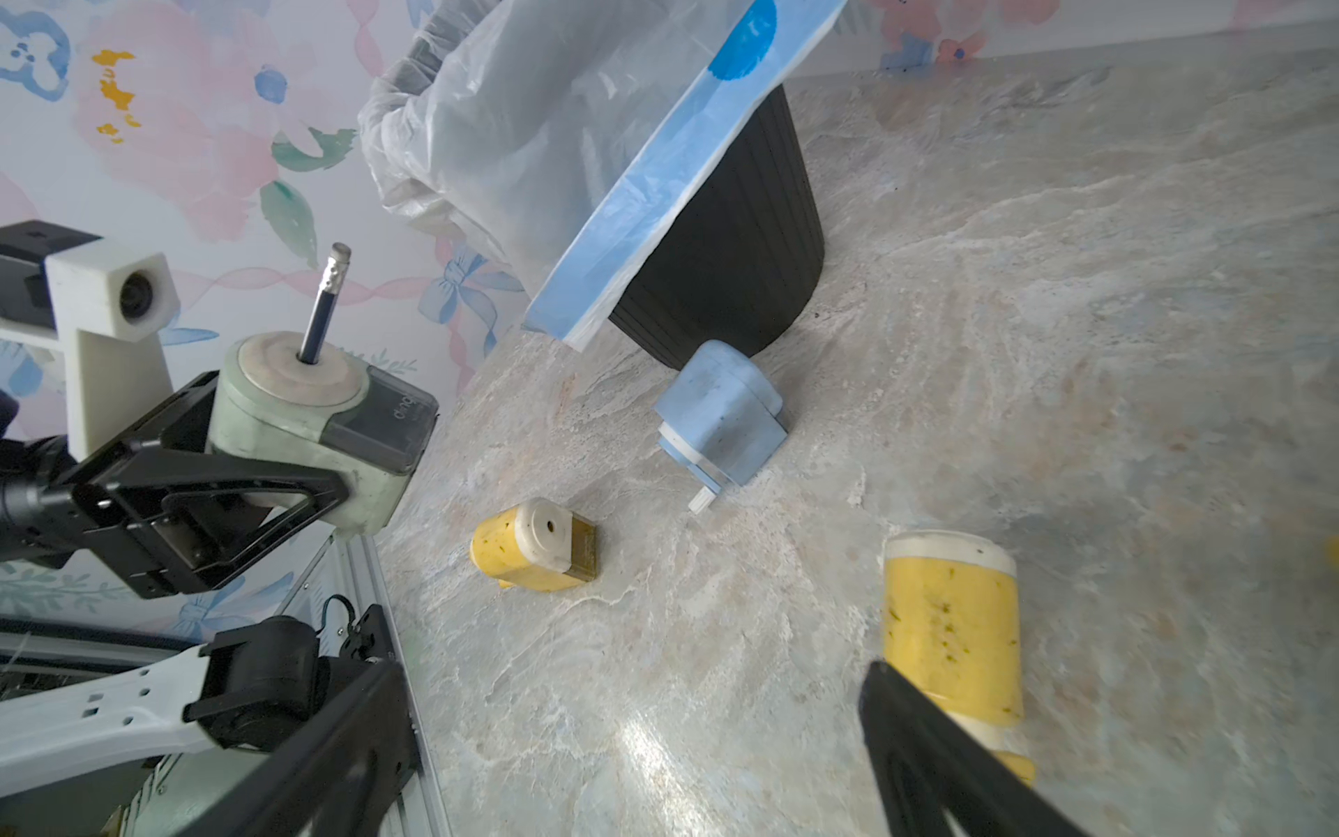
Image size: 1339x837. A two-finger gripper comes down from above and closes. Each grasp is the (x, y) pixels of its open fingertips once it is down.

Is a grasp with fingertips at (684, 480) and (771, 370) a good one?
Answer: Yes

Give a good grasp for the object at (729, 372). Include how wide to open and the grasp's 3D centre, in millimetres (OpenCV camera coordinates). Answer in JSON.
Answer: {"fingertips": [[680, 474], [762, 366]], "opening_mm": 88, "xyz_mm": [55, 1, 318]}

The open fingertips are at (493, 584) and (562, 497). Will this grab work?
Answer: Yes

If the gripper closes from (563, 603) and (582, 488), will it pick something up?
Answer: No

